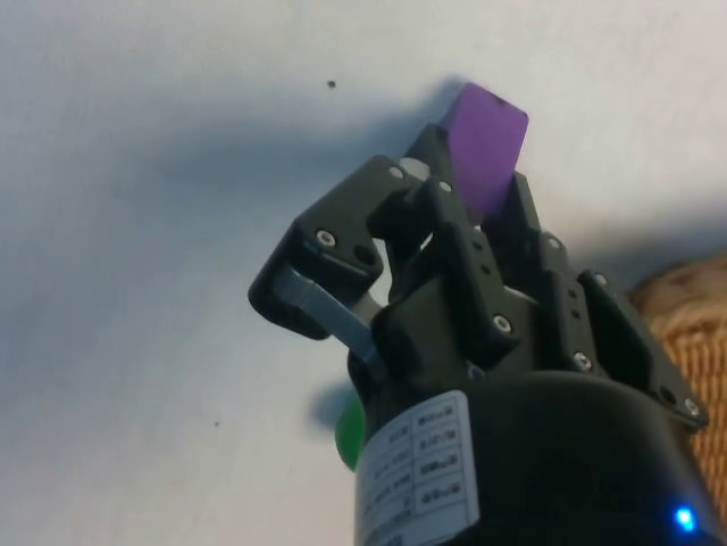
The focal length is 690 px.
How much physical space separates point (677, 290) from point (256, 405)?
7.68 inches

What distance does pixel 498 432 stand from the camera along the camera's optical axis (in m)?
0.11

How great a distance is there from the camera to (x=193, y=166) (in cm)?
24.9

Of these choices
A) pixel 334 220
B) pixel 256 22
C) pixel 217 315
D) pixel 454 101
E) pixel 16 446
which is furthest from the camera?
pixel 16 446

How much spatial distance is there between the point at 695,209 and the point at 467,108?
0.12 m

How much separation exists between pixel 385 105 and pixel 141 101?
8.3 cm

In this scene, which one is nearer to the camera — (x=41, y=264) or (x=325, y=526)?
(x=41, y=264)

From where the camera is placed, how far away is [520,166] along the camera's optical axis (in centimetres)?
27.0

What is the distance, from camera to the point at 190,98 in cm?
23.3

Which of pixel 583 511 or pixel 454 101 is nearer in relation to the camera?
pixel 583 511

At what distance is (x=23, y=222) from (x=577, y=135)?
8.19 inches

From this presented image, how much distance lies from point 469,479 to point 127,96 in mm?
181

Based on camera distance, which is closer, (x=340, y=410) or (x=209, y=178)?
(x=209, y=178)

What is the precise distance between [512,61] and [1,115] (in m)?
0.17

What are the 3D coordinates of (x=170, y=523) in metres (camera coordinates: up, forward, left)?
(-0.131, 0.383, 0.107)

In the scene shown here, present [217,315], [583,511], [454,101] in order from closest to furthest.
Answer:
1. [583,511]
2. [454,101]
3. [217,315]

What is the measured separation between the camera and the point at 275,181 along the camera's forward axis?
25.7 centimetres

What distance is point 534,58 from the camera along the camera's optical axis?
242 millimetres

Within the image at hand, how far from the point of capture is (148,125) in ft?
0.78

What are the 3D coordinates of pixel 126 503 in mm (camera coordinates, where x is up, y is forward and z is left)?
(-114, 365, 125)

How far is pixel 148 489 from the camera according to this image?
1.182ft

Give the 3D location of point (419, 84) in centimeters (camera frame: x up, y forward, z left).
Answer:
(7.0, 24.2, -1.9)

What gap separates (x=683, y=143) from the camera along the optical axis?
0.27m
